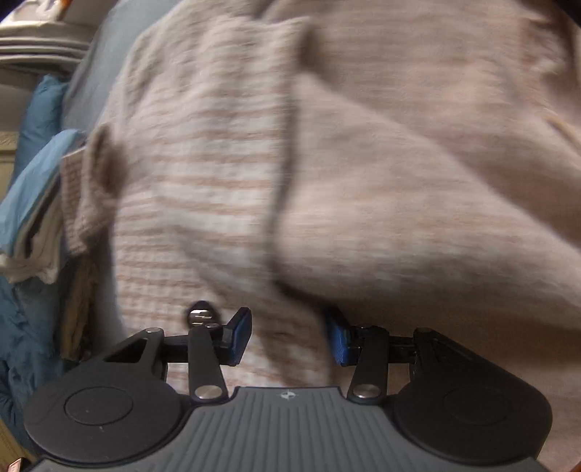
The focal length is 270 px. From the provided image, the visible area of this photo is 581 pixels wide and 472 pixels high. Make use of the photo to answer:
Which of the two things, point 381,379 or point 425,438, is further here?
point 381,379

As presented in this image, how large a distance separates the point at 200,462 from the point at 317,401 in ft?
0.102

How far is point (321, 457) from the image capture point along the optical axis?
0.137ft

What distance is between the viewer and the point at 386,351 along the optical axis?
0.266 feet

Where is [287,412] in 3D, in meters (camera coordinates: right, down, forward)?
(0.000, 0.036, 0.054)

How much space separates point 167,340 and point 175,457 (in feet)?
0.190

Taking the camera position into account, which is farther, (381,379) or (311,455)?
(381,379)

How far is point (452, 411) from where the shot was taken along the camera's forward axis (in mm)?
47

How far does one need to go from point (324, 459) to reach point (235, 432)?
1.9cm

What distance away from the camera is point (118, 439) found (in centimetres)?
4.0

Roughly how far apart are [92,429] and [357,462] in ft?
0.188

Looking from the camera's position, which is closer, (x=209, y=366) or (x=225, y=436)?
(x=225, y=436)

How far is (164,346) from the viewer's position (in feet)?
0.289

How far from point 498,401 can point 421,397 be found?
2.3cm

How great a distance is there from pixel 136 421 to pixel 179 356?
0.045 m

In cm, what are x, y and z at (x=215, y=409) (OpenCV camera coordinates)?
(-1.6, 3.6, 5.4)

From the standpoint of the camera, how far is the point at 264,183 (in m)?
0.192

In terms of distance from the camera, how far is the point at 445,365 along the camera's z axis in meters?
0.064

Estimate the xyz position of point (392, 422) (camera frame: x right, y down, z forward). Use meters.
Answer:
(0.024, 0.038, 0.050)

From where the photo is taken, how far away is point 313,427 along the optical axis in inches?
1.95

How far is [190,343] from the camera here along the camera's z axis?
0.289ft
